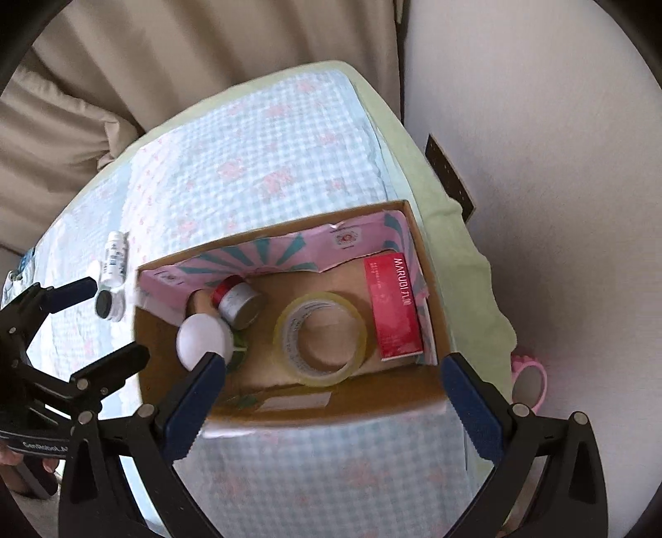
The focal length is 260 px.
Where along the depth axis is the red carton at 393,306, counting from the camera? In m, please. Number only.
0.236
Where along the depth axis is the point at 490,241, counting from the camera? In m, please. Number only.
0.447
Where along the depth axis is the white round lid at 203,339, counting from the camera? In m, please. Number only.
0.245
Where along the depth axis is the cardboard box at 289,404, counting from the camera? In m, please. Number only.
0.211
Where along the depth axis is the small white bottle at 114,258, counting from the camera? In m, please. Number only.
0.349
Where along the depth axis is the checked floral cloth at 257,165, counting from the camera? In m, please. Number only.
0.367
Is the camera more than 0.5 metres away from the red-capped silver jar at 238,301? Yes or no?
No
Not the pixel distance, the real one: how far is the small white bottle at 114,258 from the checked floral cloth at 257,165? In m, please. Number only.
0.323
